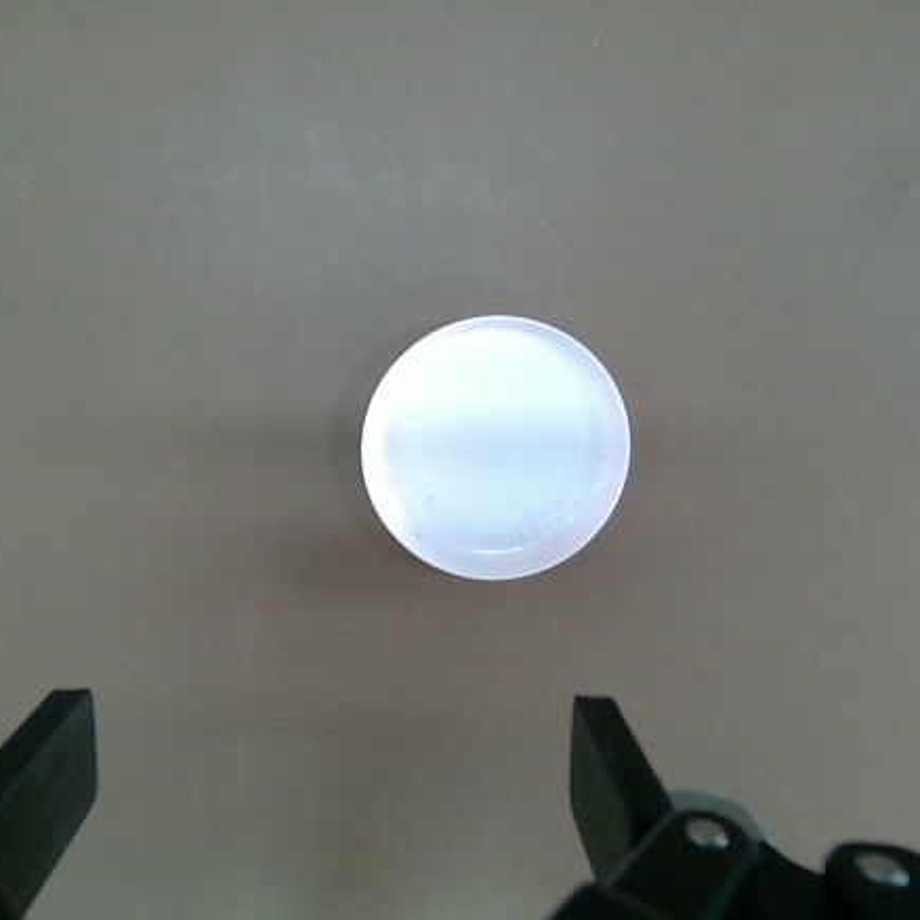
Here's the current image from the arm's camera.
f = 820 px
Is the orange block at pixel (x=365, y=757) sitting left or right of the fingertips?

orange block not visible

